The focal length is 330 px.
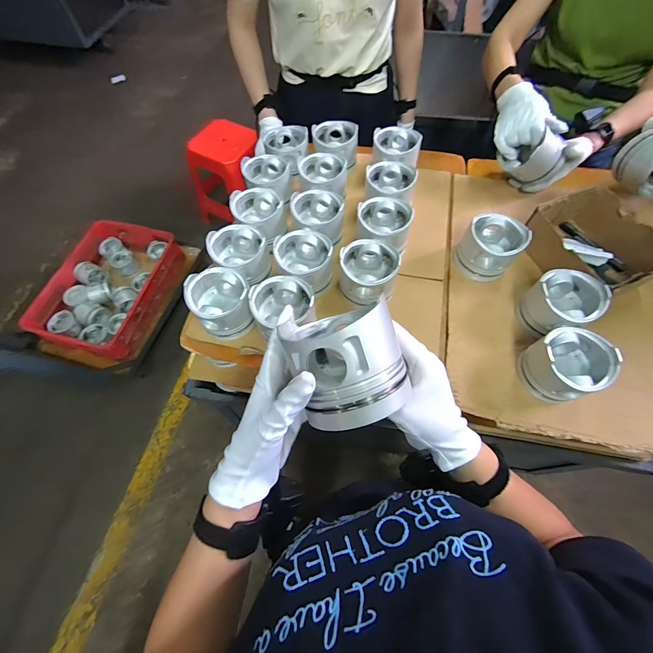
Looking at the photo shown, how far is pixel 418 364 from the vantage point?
1.041ft

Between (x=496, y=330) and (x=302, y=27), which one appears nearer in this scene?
(x=496, y=330)

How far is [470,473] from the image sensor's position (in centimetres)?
33.2

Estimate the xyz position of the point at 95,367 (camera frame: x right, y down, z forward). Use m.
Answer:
(-0.993, 0.174, 1.437)

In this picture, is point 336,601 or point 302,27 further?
point 302,27

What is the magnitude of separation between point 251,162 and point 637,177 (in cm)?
75.5

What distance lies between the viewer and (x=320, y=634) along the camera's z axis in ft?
0.683

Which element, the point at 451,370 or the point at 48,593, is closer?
the point at 451,370

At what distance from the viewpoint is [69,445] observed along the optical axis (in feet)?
4.831

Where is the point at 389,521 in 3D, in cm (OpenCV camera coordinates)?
(5.1, 15.9, 27.3)

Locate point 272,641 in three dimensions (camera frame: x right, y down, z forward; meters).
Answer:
(-0.035, 0.201, 0.214)

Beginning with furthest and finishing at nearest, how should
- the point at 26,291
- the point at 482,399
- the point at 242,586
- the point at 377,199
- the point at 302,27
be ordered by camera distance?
the point at 26,291
the point at 302,27
the point at 377,199
the point at 482,399
the point at 242,586

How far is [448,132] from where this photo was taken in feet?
4.148

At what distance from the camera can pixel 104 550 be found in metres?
1.210

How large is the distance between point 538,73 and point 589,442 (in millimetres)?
928

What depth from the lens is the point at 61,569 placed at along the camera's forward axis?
1374 mm

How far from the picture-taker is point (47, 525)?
137.7 centimetres

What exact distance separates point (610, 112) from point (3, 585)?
2.462 meters

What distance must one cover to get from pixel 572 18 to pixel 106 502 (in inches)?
90.00

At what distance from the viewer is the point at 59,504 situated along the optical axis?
4.678ft

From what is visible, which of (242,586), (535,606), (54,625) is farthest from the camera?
(54,625)

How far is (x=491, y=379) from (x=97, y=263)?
5.743 ft

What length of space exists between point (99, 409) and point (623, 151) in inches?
76.93
